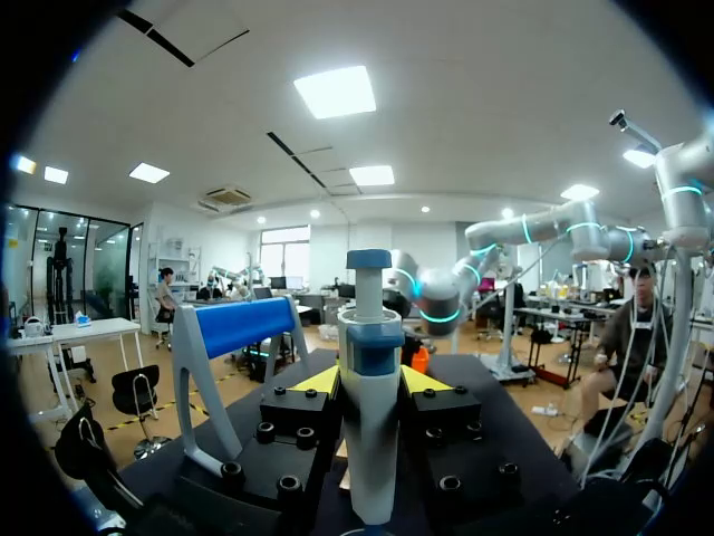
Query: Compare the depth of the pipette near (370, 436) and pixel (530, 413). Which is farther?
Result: Pixel (530, 413).
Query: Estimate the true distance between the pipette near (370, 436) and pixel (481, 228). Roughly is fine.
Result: 3 feet.
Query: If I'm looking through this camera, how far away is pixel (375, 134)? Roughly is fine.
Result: 7 feet.
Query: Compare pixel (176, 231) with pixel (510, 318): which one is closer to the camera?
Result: Pixel (510, 318).
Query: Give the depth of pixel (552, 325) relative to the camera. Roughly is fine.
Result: 12 feet.
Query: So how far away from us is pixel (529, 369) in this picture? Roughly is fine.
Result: 7 feet.
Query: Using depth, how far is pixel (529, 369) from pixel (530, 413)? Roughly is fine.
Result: 3 feet.
